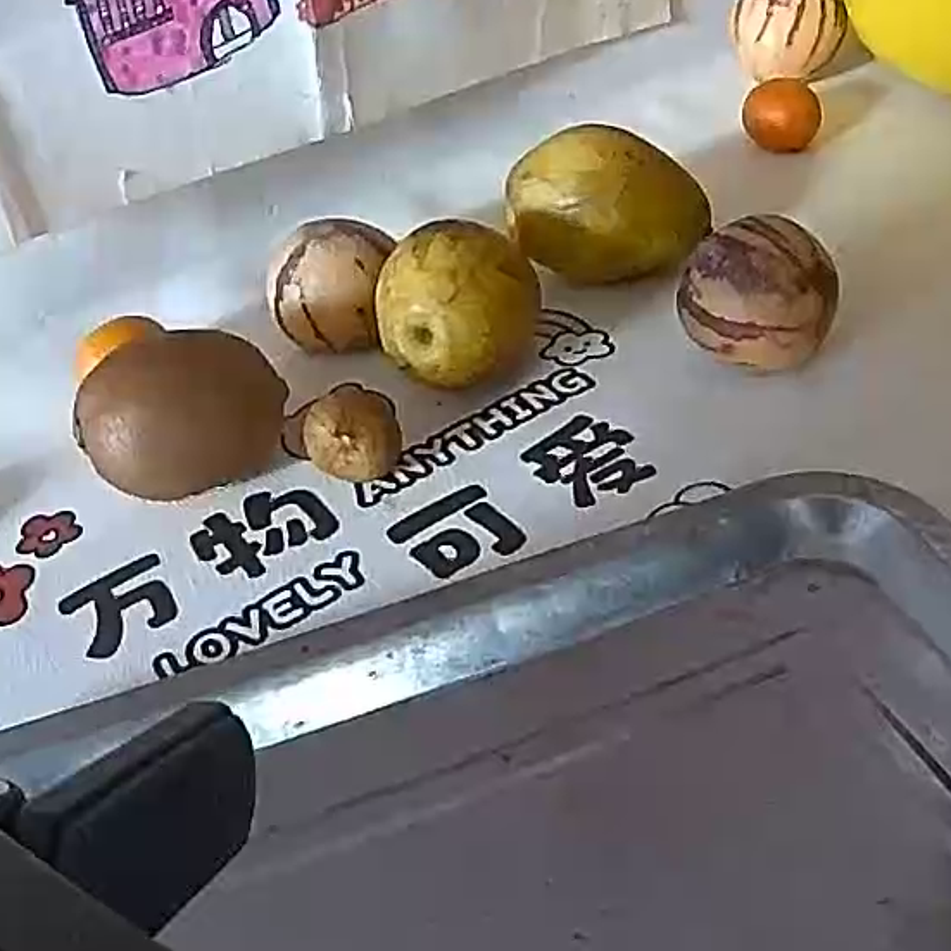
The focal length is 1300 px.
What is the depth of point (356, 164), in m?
0.52
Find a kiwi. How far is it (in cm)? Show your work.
Pixel: (178, 413)
Edges: (163, 501), (188, 330)
Span in pixels = sqrt((188 - 163)^2 + (501 - 330)^2) = 173 px
True span ≈ 5.1 cm
Depth = focal length * true span / span in pixels = 1300 * 5.1 / 173 = 38.3 cm
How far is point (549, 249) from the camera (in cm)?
44.9
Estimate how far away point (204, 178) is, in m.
0.48
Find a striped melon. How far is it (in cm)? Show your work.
Pixel: (330, 287)
Edges: (317, 352), (340, 217)
Span in pixels = sqrt((340 - 317)^2 + (352 - 217)^2) = 137 px
True span ≈ 4.6 cm
Depth = focal length * true span / span in pixels = 1300 * 4.6 / 137 = 43.6 cm
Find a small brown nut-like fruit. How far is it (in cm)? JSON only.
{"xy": [351, 430], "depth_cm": 37.0}
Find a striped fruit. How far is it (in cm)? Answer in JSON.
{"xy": [791, 25], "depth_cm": 57.0}
